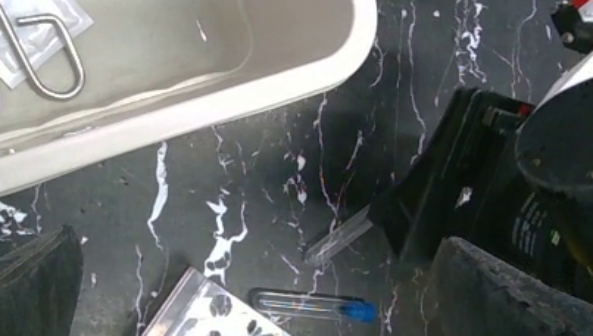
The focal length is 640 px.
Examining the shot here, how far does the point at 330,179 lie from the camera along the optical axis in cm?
42.3

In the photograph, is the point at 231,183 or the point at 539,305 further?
the point at 231,183

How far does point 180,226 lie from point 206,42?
112 mm

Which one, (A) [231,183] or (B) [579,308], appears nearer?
(B) [579,308]

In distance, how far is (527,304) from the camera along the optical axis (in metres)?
0.101

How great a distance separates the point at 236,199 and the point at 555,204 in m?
0.217

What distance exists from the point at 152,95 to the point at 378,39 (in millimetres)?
165

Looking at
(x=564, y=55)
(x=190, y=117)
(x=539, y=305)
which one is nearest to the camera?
(x=539, y=305)

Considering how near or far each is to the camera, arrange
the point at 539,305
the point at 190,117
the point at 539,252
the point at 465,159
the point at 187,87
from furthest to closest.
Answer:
the point at 187,87 → the point at 465,159 → the point at 539,252 → the point at 190,117 → the point at 539,305

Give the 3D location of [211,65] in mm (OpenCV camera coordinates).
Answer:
(-51, -60, 374)

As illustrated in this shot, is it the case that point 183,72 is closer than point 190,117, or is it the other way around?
point 190,117

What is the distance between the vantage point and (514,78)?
48.2 cm

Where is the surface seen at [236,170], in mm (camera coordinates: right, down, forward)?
(-38, 1, 397)

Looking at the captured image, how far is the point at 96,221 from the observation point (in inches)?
14.34

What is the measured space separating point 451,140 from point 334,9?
0.099 meters

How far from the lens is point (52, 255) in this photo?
12.8 centimetres

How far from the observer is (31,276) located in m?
0.117

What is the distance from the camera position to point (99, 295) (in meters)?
0.366

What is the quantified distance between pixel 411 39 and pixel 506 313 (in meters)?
0.359

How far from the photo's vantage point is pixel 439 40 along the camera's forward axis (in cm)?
45.4

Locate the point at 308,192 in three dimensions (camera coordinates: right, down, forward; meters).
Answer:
(0.007, 0.016, 0.418)

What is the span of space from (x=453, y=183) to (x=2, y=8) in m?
0.255

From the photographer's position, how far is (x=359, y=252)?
1.425ft
